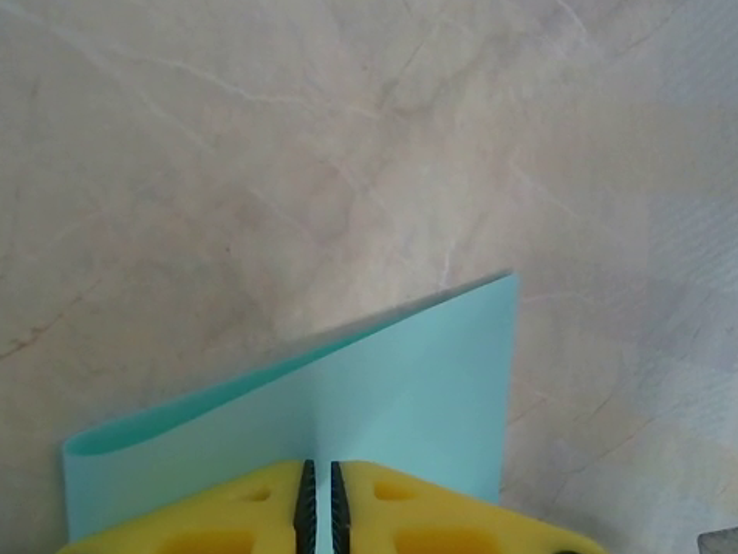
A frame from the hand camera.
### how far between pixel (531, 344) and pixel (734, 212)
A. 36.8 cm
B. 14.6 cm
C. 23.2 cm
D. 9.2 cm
B.

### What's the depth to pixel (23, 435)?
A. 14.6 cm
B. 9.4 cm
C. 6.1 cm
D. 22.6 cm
C.

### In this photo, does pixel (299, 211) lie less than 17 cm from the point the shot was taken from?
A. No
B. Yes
B.

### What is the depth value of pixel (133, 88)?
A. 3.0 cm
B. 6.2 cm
B.

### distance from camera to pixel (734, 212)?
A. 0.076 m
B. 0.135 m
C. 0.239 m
C.

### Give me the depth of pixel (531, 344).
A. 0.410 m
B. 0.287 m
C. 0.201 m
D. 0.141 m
D.

